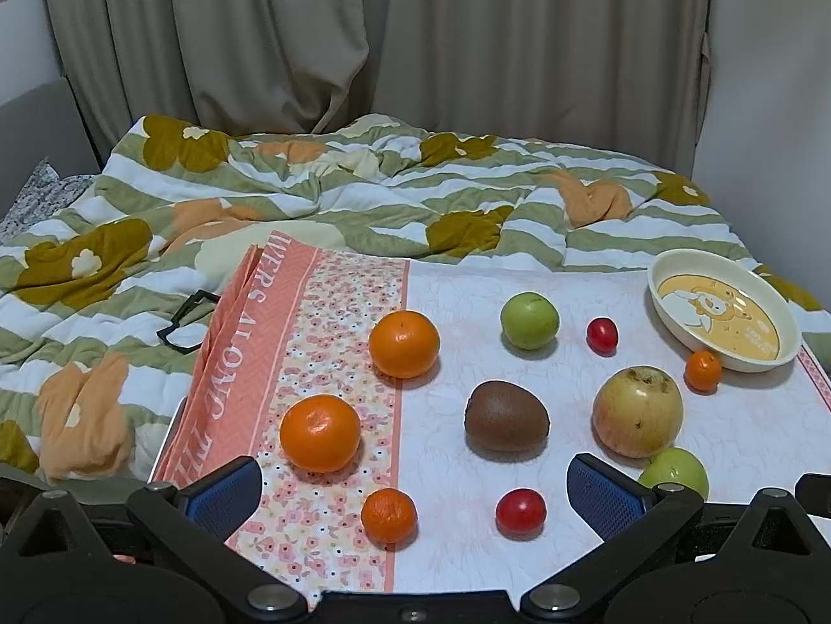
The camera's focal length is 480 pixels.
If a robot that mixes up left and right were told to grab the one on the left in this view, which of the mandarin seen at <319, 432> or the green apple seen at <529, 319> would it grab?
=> the green apple
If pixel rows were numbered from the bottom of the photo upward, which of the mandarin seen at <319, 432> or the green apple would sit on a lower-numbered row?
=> the mandarin
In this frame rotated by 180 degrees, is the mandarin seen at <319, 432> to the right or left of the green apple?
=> right
